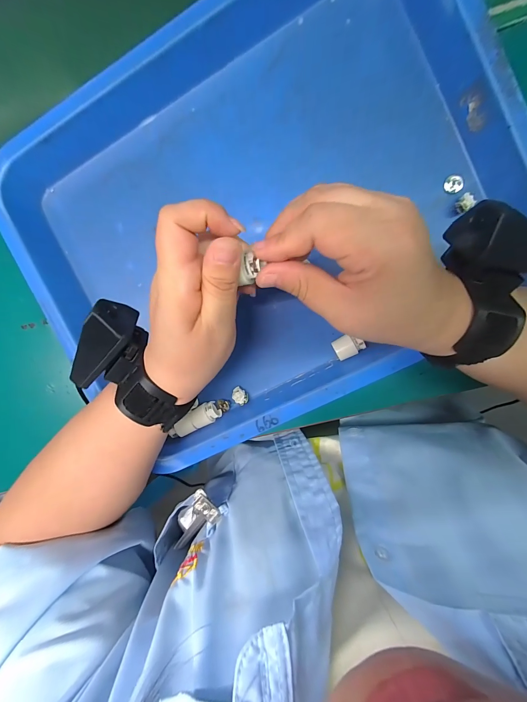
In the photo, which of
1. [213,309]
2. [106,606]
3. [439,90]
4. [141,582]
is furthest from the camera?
[439,90]

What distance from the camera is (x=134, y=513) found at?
0.910 feet

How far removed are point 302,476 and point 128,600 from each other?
0.151m

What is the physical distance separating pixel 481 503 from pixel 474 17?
1.123ft

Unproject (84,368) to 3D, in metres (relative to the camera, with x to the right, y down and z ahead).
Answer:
(-0.132, 0.013, 0.216)

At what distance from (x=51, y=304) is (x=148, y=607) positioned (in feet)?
0.873

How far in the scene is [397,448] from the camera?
0.751 feet

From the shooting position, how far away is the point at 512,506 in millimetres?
170

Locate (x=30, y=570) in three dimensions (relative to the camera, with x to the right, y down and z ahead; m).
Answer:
(-0.165, 0.156, 0.208)

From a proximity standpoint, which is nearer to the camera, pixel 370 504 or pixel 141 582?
pixel 370 504

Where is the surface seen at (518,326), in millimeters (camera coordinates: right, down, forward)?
(151, -15, 174)

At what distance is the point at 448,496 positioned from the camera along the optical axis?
0.189m

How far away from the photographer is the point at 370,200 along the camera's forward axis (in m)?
0.141

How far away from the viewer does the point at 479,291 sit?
177mm

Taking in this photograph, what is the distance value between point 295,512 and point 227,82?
372mm

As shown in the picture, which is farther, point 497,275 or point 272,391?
point 272,391

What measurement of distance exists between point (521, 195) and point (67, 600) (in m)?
0.449

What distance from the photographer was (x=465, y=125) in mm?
250

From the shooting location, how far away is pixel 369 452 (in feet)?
0.768

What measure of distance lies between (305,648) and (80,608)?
0.157 m

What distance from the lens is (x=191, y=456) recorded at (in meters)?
0.278

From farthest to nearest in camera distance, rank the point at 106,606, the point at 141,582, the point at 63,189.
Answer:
the point at 63,189 → the point at 141,582 → the point at 106,606

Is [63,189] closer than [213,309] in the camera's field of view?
No
